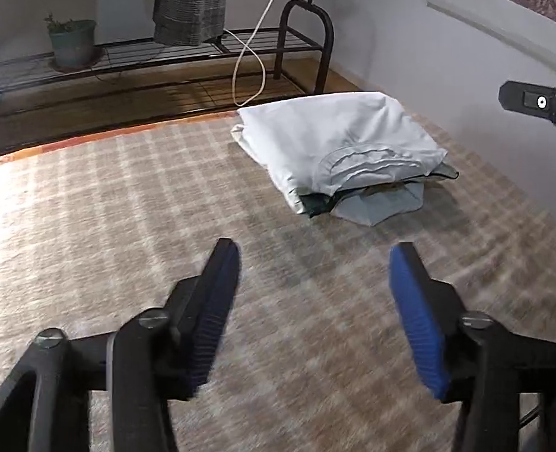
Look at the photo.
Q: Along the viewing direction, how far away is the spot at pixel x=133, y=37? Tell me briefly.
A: Its depth is about 48.4 in.
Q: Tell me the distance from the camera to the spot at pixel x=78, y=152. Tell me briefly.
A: Approximately 18.7 in.
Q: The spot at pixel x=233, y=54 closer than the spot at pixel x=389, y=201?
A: No
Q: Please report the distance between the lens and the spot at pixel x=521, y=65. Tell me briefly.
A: Estimated at 32.9 in.
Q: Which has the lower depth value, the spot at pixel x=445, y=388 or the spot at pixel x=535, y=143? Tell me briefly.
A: It looks like the spot at pixel x=445, y=388 is nearer.
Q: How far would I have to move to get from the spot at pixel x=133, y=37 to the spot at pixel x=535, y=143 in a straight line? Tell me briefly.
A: Estimated: 58.8 in.
